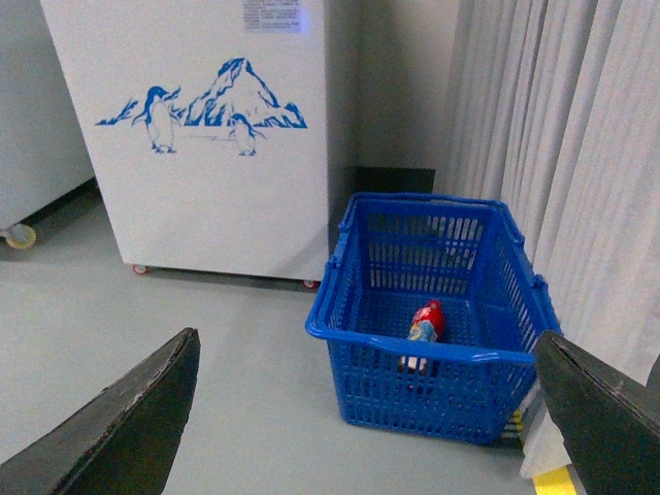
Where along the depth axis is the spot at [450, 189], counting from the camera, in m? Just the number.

1.15

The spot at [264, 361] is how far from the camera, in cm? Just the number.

81

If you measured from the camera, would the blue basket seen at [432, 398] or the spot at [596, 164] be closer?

spot at [596, 164]

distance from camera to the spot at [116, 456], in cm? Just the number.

7

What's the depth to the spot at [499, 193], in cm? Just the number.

88

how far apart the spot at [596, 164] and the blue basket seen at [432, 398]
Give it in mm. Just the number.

384

